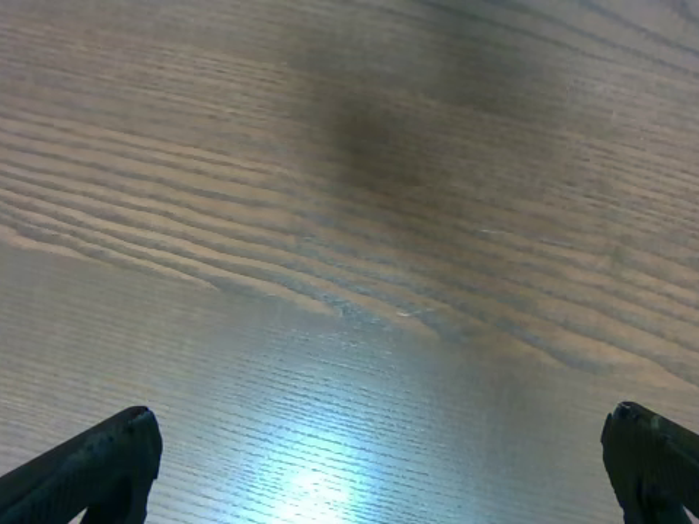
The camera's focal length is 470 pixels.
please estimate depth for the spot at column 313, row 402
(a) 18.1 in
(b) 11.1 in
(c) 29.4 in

b

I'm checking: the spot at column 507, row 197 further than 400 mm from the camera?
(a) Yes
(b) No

b

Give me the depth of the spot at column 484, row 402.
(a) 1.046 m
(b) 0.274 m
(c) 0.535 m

b

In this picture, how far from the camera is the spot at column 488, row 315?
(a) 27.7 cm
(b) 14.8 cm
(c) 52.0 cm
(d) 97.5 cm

a

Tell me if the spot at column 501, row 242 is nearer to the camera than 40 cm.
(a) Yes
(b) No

a

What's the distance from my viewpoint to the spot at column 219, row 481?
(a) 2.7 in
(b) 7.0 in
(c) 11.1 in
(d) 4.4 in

c

